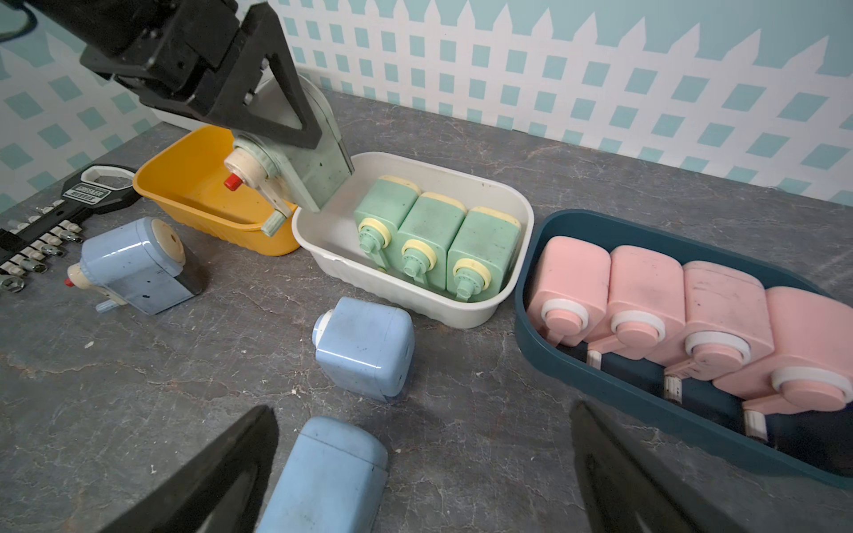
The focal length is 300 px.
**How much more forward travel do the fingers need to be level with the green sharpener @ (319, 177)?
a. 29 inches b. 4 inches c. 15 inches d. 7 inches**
d

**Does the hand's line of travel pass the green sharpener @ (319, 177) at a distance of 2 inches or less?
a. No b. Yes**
a

